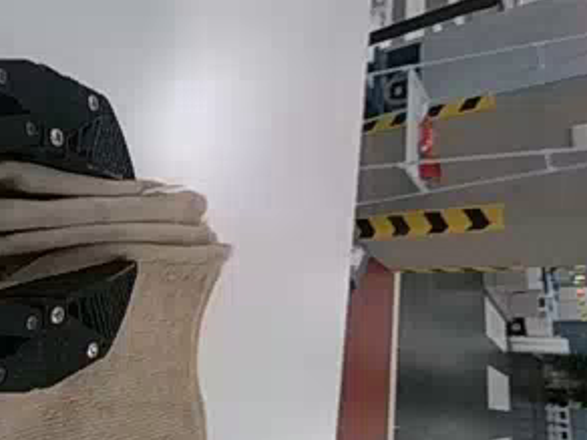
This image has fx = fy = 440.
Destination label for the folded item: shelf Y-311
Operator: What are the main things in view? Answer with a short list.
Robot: cloth, gripper, white table, striped tape, railings
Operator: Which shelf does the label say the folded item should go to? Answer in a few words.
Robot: shelf Y-311
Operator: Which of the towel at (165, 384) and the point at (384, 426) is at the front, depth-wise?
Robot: the towel at (165, 384)
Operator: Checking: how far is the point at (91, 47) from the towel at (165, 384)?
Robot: 0.22 metres
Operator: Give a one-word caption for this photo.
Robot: Folding
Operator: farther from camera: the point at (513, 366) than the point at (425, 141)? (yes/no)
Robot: yes
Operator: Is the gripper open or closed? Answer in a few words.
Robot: partly open, with fabric between the jaws
